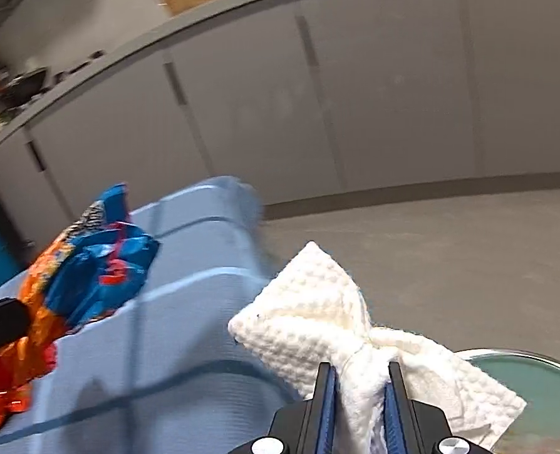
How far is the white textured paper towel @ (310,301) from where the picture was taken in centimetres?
The white textured paper towel @ (310,301) is at a depth of 12.9 cm.
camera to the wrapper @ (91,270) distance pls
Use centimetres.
The camera sees the wrapper @ (91,270) at a depth of 15.3 cm.
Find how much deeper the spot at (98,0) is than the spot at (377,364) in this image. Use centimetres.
The distance from the camera to the spot at (98,0) exceeds that to the spot at (377,364) by 143.7 cm.
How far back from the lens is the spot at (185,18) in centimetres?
The distance between the lens and the spot at (185,18) is 99.6 cm.
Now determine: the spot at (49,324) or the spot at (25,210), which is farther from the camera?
Comparing the spot at (49,324) with the spot at (25,210), the object at greater depth is the spot at (25,210).
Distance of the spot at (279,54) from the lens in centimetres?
The spot at (279,54) has a depth from the camera of 101.4 cm.
